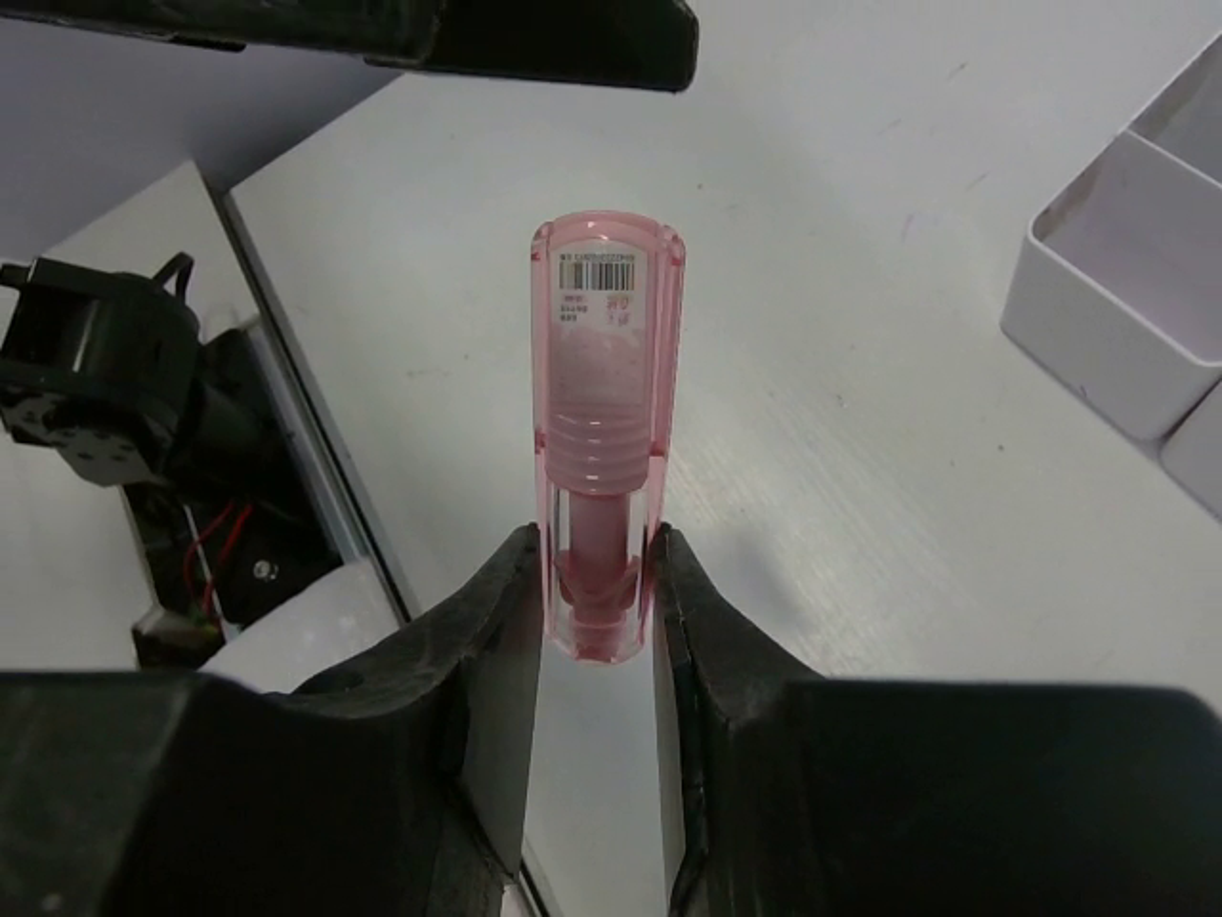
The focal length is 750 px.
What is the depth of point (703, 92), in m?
0.487
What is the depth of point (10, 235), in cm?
56.4
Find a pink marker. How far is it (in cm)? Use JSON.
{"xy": [604, 268], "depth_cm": 12.7}
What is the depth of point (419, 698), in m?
0.066
